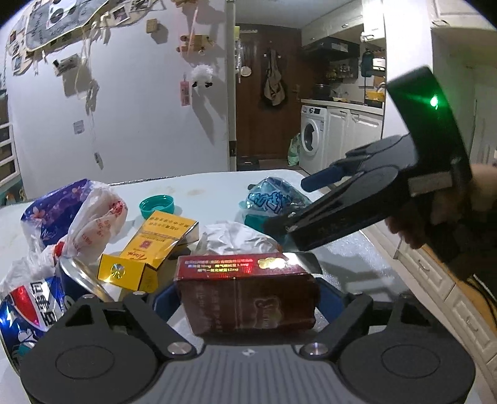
Prompt: The red box less wide than 6 cm?
Response: yes

Prompt: Which of the red box and the purple flowered packet @ (x=49, y=218) is at the front, depth-wise?
Response: That's the red box.

Prompt: The washing machine is how far from the camera? In cm, please.
Response: The depth is 253.3 cm.

